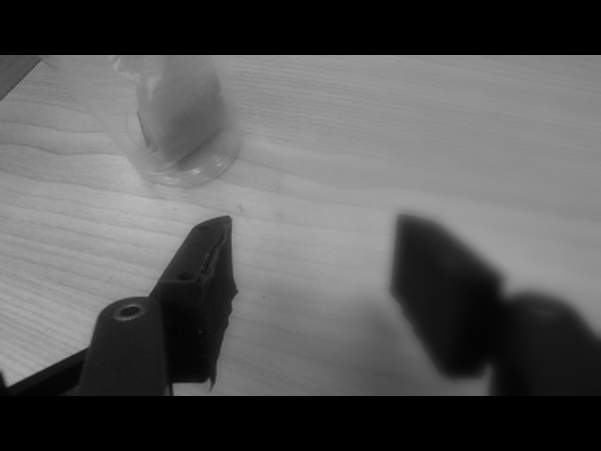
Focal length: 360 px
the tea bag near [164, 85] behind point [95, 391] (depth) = 7.6 cm
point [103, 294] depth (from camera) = 12.7 cm
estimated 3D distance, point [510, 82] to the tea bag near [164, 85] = 15.5 cm
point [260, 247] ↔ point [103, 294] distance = 5.9 cm
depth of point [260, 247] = 13.3 cm
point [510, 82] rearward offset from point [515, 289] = 4.9 cm
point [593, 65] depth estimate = 17.3 cm
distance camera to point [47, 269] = 13.3 cm
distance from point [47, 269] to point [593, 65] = 25.5 cm
